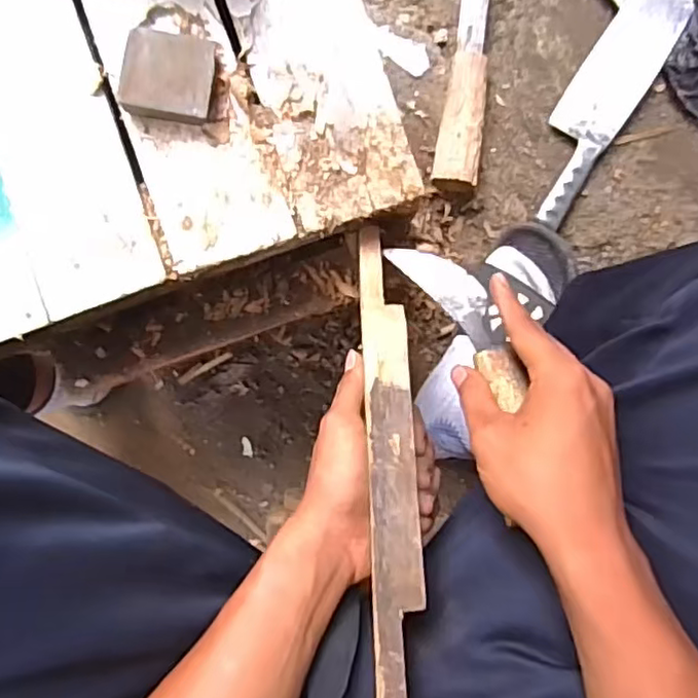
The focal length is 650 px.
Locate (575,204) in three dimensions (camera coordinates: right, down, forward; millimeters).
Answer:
(264, -170, 767)

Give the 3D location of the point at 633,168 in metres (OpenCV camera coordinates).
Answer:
(0.332, -0.213, 0.768)

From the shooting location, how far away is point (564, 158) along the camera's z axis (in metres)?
0.77

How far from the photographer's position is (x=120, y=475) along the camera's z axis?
397mm

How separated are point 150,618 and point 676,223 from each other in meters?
0.72

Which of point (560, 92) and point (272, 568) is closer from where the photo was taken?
point (272, 568)

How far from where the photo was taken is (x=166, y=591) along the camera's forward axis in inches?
14.62

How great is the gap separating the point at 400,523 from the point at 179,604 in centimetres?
13.5

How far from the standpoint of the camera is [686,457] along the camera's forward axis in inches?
14.42

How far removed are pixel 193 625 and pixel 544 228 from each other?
1.825ft

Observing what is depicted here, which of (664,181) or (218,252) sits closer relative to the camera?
(218,252)

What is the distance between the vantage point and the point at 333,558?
397 millimetres

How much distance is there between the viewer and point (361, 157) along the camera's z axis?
1.366 feet

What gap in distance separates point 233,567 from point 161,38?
32.9cm

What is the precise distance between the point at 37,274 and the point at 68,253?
0.03 meters

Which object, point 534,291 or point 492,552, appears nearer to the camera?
point 492,552

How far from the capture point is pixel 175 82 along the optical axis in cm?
39.1

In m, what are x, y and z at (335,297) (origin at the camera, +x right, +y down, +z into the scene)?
(-0.011, -0.040, 0.497)

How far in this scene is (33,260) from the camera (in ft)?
1.38

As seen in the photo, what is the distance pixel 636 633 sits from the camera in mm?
316

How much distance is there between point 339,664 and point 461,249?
494 mm

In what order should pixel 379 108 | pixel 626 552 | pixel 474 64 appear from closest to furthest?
pixel 626 552 < pixel 379 108 < pixel 474 64

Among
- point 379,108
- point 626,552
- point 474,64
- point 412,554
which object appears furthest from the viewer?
point 474,64
